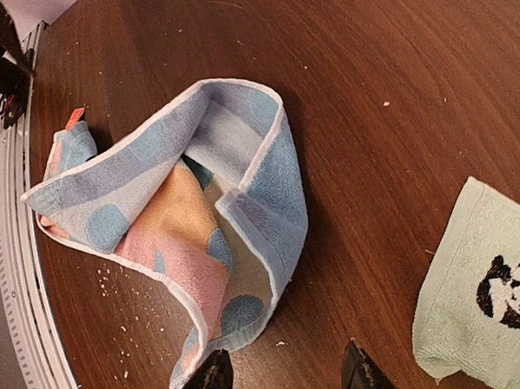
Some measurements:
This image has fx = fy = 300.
<question>Which way should the camera pan to push the green towel near (x=485, y=325) further from the centre of the view, right or left? Answer in JSON.</question>
<answer>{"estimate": "left"}</answer>
<question>If this photo were mirrored left to right, would the green towel near (x=485, y=325) end up on the left half? Answer in JSON.</question>
<answer>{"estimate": "yes"}</answer>
<question>From the camera's own point of view, is the red tag near (x=78, y=113) toward its right or left? Answer in JSON.</question>
<answer>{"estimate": "left"}</answer>
